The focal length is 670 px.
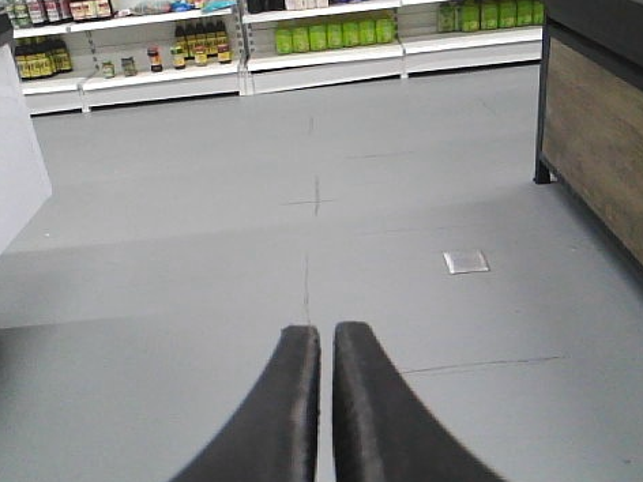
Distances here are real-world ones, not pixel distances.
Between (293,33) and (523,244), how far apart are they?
235.8 centimetres

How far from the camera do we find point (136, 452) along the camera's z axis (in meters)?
1.45

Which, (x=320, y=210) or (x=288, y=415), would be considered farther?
(x=320, y=210)

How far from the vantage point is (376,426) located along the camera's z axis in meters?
0.09

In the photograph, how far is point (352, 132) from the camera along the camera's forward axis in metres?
3.12

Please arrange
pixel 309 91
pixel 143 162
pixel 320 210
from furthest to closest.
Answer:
pixel 309 91 > pixel 143 162 > pixel 320 210

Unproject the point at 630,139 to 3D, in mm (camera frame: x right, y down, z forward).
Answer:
(736, -244, 1615)

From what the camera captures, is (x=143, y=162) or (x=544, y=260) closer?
(x=544, y=260)

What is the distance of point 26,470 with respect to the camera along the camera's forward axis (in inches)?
56.79

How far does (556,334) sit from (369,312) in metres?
0.47

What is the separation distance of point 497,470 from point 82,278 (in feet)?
4.62

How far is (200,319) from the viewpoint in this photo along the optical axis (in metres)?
1.87

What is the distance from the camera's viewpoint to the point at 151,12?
3.78 meters

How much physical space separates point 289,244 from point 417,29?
234.4 cm

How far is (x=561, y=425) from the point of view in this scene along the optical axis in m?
1.39

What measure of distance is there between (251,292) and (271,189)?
742 mm

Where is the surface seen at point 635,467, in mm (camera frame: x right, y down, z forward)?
(578, 417, 1279)

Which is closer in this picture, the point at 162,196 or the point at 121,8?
the point at 162,196

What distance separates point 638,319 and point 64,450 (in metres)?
1.36

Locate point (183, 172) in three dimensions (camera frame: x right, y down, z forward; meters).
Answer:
(-0.594, -0.296, 2.878)

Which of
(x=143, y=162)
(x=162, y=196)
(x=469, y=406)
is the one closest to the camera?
(x=469, y=406)

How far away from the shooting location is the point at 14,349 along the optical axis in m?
1.83

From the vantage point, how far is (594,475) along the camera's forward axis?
127.5 cm
